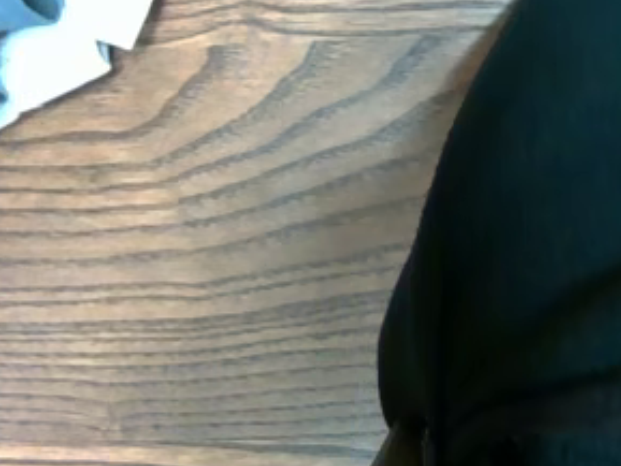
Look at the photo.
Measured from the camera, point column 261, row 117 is 20.8 cm away.
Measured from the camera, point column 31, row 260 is 23.6 cm away.
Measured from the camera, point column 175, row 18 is 21.2 cm away.
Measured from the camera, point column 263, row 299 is 21.6 cm away.
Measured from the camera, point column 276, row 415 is 22.1 cm away.
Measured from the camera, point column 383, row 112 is 19.8 cm away.
